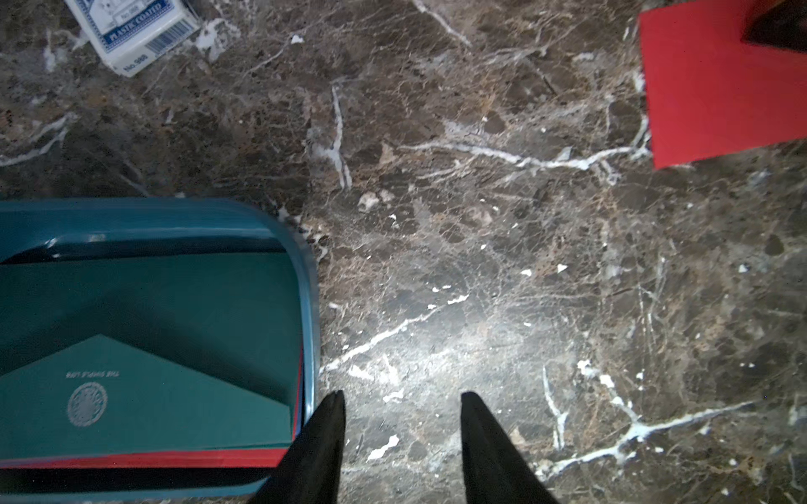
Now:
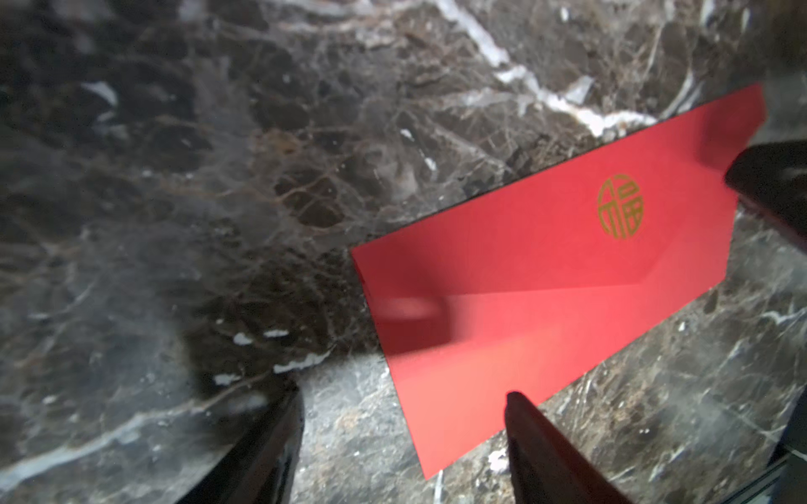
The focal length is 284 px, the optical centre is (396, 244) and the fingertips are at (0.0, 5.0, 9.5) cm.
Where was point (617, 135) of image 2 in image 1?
[601, 165]
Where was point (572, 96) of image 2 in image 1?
[561, 158]
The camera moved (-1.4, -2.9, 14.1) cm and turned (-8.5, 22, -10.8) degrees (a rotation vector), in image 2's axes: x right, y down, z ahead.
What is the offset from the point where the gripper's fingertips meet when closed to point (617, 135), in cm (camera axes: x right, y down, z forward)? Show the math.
In image 1: (601, 165)
Lens distortion: small
Without the rotation = (601, 165) rotated by (8.5, -22, 10.8) degrees = (483, 162)
Parallax in x = 483 - 617 = -134 px
Pixels from centre = 483 - 396 = 87 px
Depth = (focal length · move right - pixels from centre · move ahead) / parallax = (284 · (-1.4) - 87 · 14.1) / (-134) = (-397.6 - 1226.7) / (-134) = -1624.3 / (-134) = 12.1 cm
Right of the camera ≈ 9.5 cm
Down from the camera ≈ -4.4 cm
Offset = (right, down, depth) - fingertips = (9.5, -4.4, 12.1) - (0.0, 5.0, 9.5) = (9.5, -9.4, 2.6) cm
Would closing now pinch that exact spot? no
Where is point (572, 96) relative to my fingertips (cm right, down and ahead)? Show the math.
In image 1: (561, 158)
Lens distortion: small
Without the rotation = (561, 158) rotated by (8.5, -22, 10.8) degrees = (456, 146)
Parallax in x = 456 - 572 = -116 px
Pixels from centre = 456 - 396 = 60 px
Depth = (focal length · move right - pixels from centre · move ahead) / parallax = (284 · (-1.4) - 60 · 14.1) / (-116) = (-397.6 - 846) / (-116) = -1243.6 / (-116) = 10.7 cm
Right of the camera ≈ 6.7 cm
Down from the camera ≈ -5.2 cm
Offset = (right, down, depth) - fingertips = (6.7, -5.2, 10.7) - (0.0, 5.0, 9.5) = (6.7, -10.2, 1.2) cm
Would closing now pinch that exact spot? no
